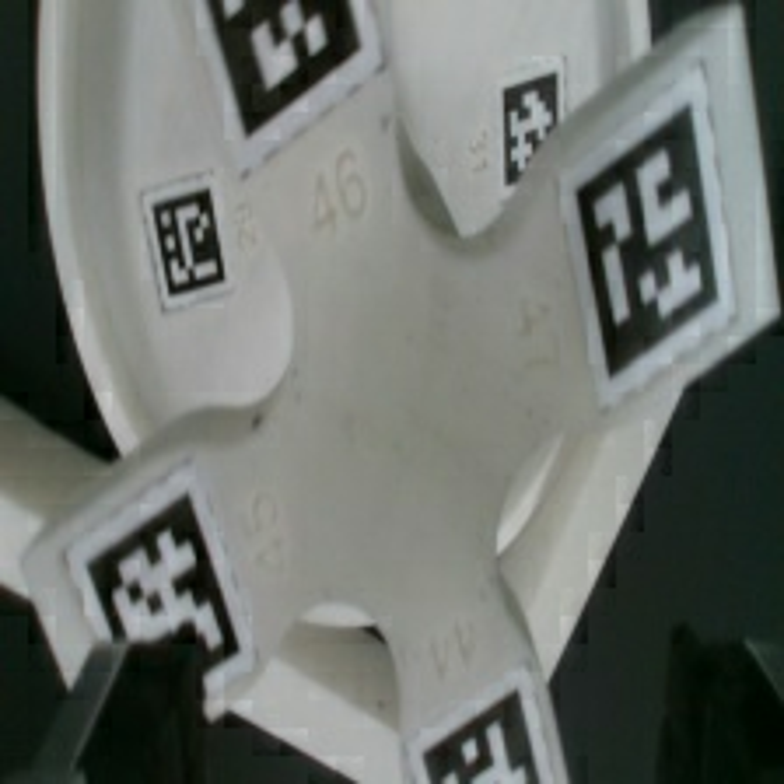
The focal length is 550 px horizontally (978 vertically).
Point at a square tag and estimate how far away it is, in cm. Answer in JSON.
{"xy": [642, 215], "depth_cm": 9.1}
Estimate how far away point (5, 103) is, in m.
0.180
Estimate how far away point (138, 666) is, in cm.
7.2
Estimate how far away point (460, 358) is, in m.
0.093
